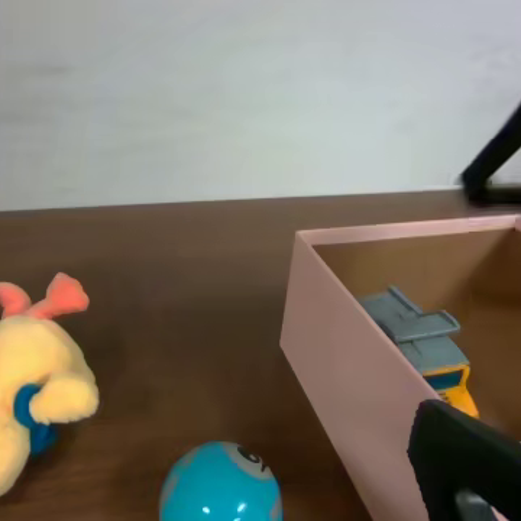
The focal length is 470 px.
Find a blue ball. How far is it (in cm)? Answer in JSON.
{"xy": [222, 485], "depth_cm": 20.7}
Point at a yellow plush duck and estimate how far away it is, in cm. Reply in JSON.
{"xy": [28, 385], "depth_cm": 26.7}
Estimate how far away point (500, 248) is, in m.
0.357
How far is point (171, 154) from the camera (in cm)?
60.6
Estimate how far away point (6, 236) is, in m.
0.544
